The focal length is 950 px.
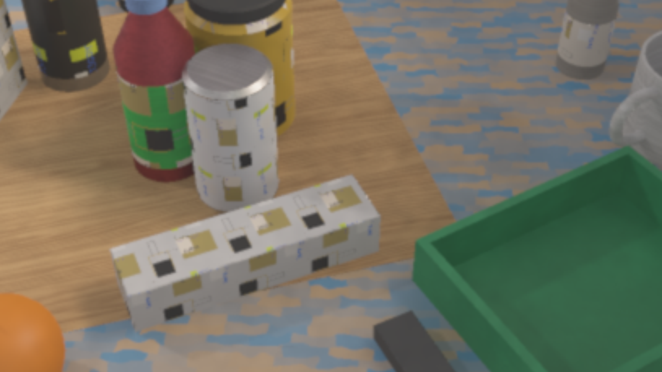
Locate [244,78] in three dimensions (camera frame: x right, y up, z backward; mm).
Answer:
(-62, 77, -672)

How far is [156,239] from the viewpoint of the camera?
67.2 cm

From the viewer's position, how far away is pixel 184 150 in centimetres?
75.5

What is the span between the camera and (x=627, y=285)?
2.269ft

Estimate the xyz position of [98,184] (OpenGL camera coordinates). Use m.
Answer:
(-0.191, 0.001, -0.770)

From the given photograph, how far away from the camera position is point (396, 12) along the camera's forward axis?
37.43 inches

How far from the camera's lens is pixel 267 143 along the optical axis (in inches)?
27.97

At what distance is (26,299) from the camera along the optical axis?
23.71 inches

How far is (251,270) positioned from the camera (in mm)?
670

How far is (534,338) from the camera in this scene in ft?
2.156

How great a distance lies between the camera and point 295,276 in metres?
0.695
